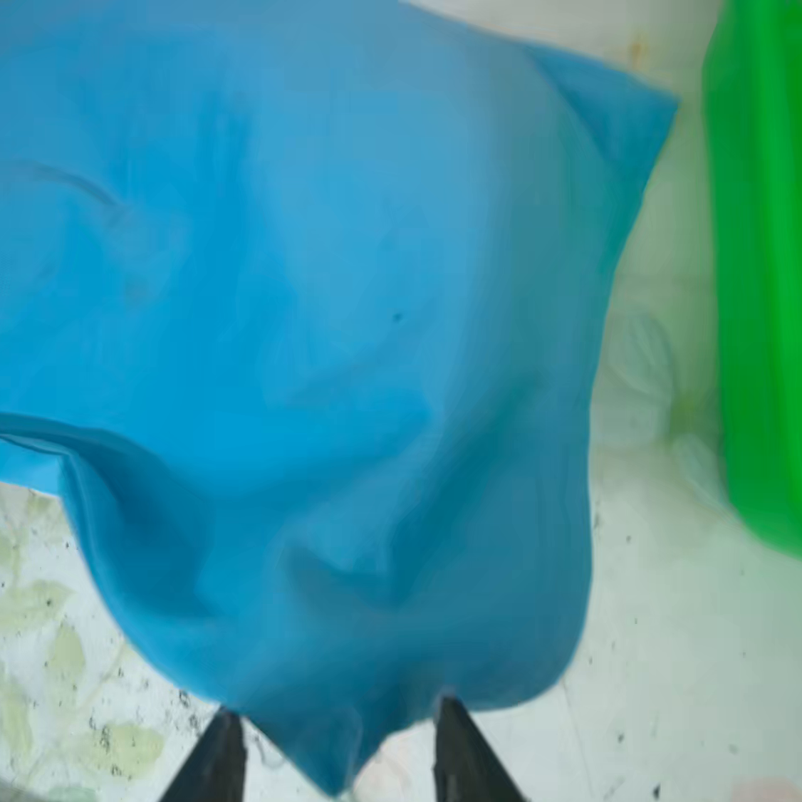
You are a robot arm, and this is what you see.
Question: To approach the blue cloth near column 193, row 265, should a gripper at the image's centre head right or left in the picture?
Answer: left

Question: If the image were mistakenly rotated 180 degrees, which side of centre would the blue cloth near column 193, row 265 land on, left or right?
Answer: right

